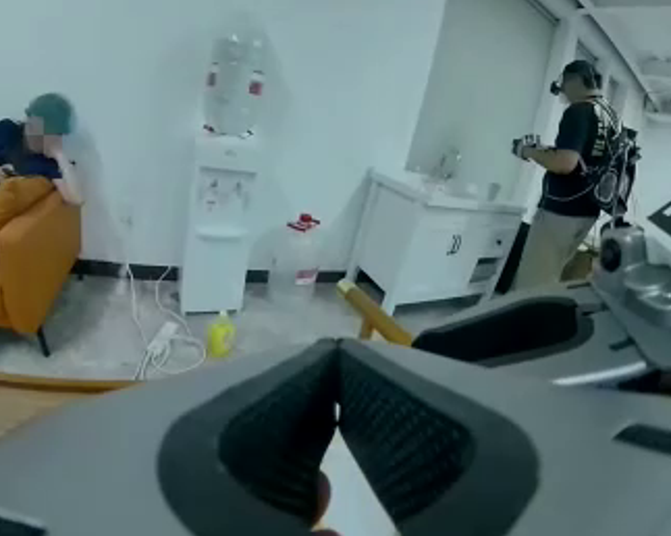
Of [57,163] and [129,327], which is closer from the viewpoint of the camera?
[57,163]

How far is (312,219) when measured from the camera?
1.659m

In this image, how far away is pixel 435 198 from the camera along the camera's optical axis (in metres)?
1.466

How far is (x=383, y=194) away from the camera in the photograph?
1732 mm

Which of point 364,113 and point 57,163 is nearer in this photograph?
point 57,163

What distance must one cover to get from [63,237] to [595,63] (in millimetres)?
4715

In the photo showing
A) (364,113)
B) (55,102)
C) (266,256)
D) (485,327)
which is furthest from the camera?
(266,256)

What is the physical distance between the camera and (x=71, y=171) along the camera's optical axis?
101.2 centimetres

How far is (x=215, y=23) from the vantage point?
1.072 metres

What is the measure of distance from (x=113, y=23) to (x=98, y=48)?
0.427 feet

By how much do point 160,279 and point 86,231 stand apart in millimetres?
468

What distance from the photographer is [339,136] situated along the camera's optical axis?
5.233 feet

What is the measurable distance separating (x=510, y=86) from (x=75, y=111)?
2.866 m

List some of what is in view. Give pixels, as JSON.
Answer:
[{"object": "orange sofa", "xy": [5, 252]}]

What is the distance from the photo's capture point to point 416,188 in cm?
152.1

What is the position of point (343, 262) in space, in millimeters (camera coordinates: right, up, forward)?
(53, 31, 2031)

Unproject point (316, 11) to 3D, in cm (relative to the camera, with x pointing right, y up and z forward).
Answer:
(-8.9, 125.5, 120.2)

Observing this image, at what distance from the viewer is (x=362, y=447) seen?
100 millimetres
